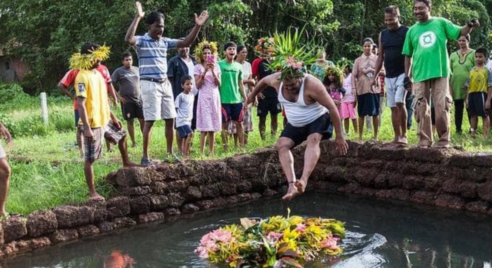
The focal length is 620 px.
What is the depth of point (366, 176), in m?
9.539
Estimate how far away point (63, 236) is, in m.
7.496
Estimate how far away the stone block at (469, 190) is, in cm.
818.8
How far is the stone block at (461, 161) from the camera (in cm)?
828.1
